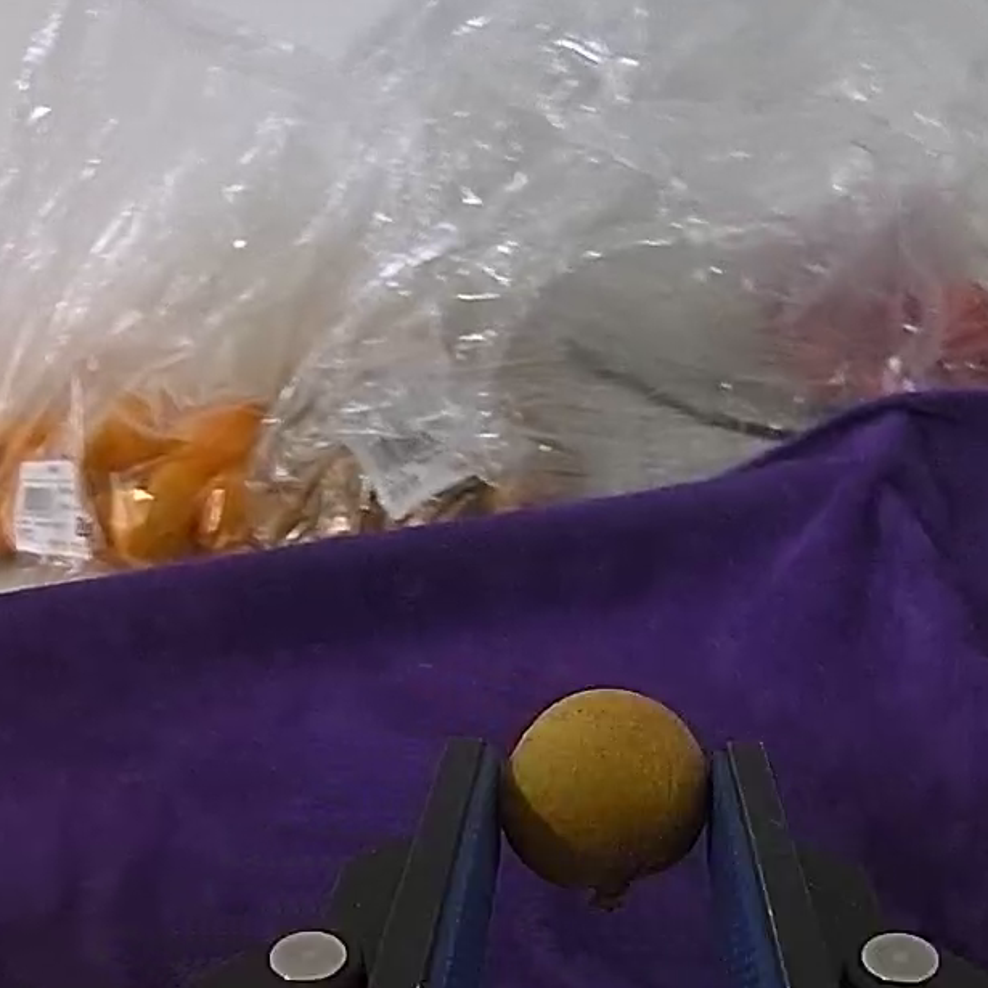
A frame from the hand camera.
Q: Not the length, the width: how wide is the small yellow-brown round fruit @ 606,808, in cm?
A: approximately 2.4 cm
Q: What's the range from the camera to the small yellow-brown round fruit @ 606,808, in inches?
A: approximately 4.3 in
